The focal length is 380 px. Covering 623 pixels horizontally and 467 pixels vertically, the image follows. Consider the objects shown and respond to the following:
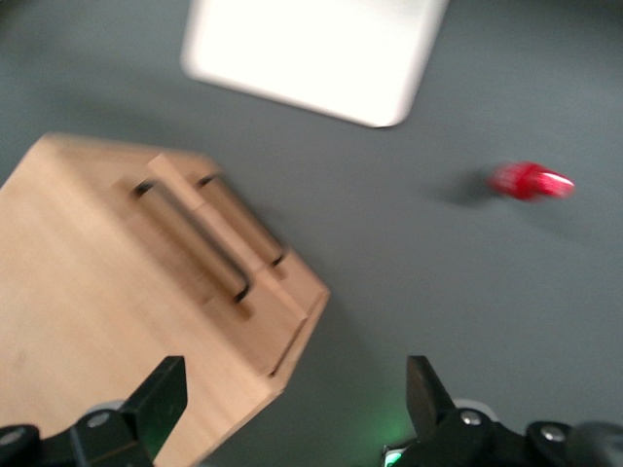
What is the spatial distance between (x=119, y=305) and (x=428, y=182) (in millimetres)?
471

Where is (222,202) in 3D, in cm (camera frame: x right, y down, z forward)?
(-14.8, -4.9, 59.4)

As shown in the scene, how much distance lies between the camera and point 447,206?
1.988ft

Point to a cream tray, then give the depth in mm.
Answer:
(311, 49), 610 mm

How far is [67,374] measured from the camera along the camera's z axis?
405 mm

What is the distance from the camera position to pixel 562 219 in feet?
1.889

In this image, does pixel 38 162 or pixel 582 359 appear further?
pixel 582 359

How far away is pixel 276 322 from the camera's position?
18.19 inches

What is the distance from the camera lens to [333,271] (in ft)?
2.175

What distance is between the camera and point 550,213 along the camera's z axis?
0.578 meters

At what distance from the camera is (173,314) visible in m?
0.371

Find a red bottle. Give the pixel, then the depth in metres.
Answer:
[530,183], 0.495 metres

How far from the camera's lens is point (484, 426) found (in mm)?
92

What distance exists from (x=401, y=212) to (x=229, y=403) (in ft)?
1.301

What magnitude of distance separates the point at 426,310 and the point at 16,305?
0.571 metres

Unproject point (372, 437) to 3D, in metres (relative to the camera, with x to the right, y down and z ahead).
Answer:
(0.106, 0.383, 0.700)

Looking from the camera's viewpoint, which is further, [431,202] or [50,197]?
[431,202]

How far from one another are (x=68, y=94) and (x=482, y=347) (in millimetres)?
877

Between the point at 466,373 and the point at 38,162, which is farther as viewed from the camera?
the point at 466,373
